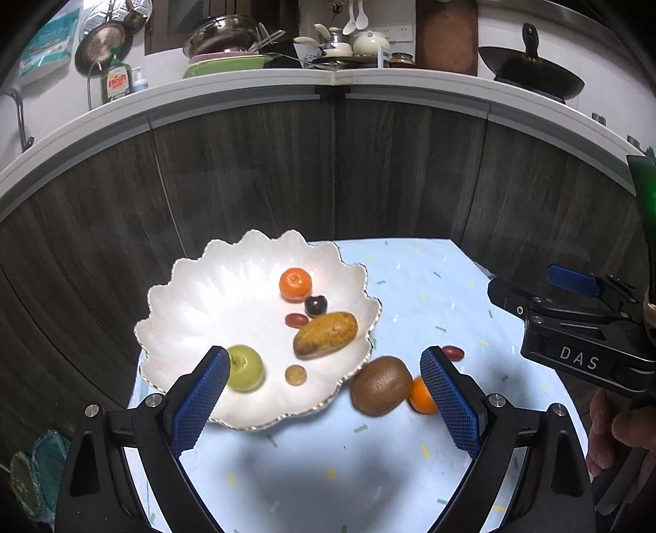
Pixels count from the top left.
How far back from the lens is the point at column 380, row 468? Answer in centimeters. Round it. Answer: About 19 cm from the camera.
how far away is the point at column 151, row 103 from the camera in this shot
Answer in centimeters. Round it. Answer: Close to 26 cm.
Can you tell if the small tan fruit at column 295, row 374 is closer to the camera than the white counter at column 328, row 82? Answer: yes
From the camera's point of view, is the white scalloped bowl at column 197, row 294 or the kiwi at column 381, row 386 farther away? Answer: I'd go with the white scalloped bowl.
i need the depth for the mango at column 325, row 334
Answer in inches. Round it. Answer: The depth is 10 in.
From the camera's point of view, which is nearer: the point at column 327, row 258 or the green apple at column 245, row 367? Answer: It's the green apple at column 245, row 367.
